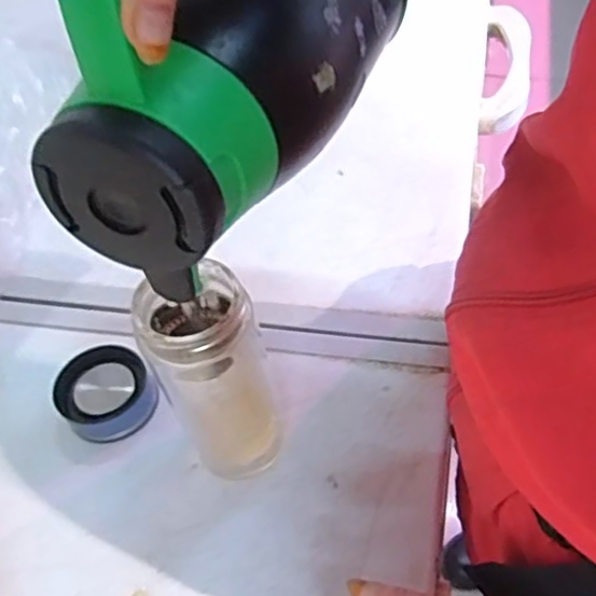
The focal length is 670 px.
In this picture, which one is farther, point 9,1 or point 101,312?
point 9,1

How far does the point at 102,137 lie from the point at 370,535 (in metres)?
0.320

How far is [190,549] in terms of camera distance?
476 mm

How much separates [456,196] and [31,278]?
390 millimetres

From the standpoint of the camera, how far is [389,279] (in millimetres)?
586

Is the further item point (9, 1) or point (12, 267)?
point (9, 1)

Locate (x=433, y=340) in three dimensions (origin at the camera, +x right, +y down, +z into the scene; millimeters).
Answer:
(117, 35, 542)

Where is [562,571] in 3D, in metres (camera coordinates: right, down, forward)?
(0.134, 0.137, 0.317)

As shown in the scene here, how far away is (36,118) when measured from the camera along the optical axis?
65.9cm

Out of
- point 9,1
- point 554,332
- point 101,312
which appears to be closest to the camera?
point 554,332

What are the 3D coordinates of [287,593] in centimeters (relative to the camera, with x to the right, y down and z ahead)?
(-0.2, 19.3, 44.8)

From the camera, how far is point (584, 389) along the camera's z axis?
0.735 ft

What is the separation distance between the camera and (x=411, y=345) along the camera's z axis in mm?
542

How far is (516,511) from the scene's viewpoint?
353 mm

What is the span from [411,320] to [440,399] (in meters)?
0.078

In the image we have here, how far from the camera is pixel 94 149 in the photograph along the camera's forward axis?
0.902 ft

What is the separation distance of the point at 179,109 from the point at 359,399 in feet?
0.995

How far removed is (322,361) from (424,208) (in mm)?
186

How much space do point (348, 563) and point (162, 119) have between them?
0.319m

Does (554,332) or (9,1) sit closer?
(554,332)

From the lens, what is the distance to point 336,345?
21.78 inches

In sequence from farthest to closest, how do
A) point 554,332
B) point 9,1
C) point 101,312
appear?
1. point 9,1
2. point 101,312
3. point 554,332

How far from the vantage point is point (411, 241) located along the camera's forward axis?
0.604m
